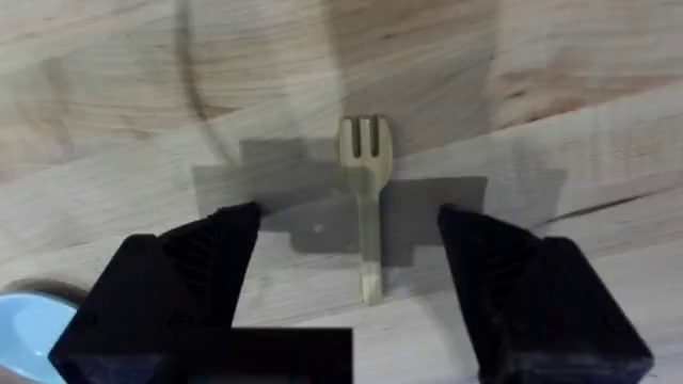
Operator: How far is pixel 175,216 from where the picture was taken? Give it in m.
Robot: 0.209 meters.
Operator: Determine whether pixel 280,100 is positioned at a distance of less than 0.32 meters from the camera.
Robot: Yes.
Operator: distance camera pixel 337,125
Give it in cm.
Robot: 18.5 centimeters.
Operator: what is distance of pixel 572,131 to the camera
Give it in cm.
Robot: 18.6 centimeters.
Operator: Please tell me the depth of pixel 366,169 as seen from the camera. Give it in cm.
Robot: 18.9 centimeters.
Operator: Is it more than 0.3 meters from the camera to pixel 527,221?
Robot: No.
